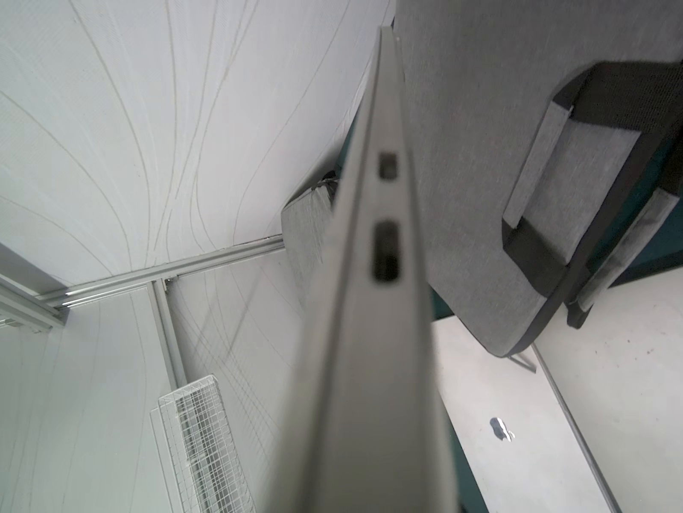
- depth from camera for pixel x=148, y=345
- Around 66.6 centimeters.
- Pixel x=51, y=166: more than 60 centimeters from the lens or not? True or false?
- False
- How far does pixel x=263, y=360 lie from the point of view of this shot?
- It's roughly 73.4 centimeters from the lens.
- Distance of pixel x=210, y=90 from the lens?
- The camera is 38.6 centimeters from pixel x=210, y=90.
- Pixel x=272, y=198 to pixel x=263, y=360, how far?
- Approximately 36.9 centimeters.
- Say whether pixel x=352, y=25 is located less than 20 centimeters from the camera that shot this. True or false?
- False
